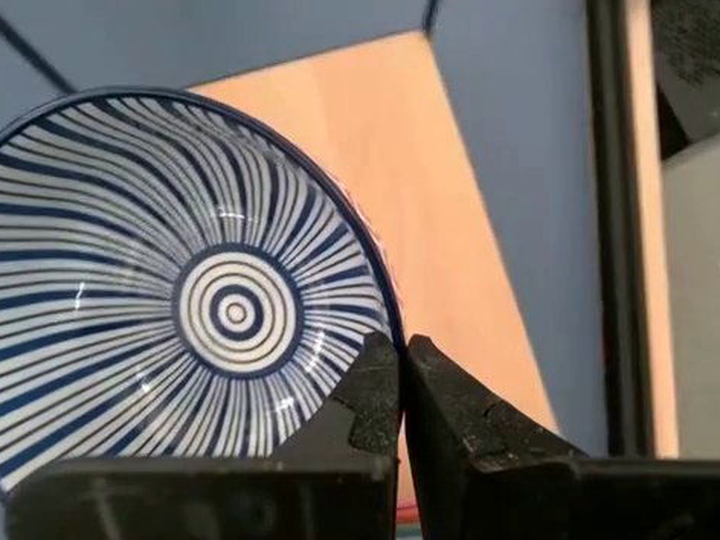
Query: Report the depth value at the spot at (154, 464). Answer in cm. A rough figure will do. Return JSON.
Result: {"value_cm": 4}
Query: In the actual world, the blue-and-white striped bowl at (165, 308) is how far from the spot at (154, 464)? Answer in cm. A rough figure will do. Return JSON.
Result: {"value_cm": 13}
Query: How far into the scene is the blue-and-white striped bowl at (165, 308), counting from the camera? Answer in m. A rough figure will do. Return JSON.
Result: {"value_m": 0.16}
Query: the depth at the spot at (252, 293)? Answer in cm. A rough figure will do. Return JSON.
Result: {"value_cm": 15}
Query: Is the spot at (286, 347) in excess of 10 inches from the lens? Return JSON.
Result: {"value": false}
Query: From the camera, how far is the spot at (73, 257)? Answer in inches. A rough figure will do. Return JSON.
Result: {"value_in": 6}
